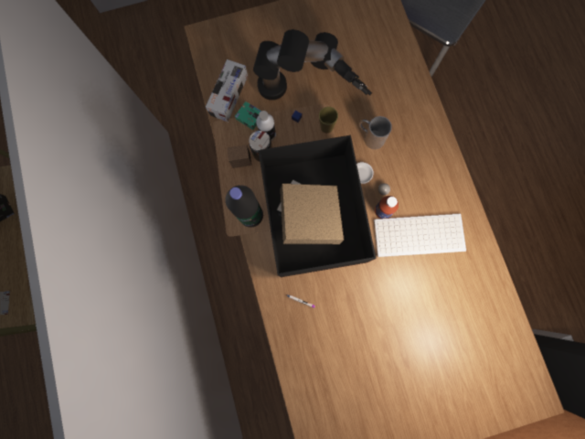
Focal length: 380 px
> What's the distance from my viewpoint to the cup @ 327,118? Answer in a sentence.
Its depth is about 1.38 m.
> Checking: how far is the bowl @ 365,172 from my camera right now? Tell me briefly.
Estimated at 1.36 m.
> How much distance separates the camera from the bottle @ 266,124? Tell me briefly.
About 1.27 m from the camera.
